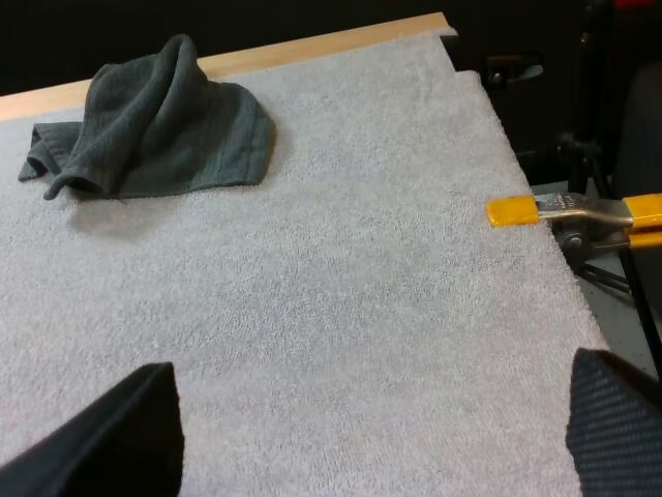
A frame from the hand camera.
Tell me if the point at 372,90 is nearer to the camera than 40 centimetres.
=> No.
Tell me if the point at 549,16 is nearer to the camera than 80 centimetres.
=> No.
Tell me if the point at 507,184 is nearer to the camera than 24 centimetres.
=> No.
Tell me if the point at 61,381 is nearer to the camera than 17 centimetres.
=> No.
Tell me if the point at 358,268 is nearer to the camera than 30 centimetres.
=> No.
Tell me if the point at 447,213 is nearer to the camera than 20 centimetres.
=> No.
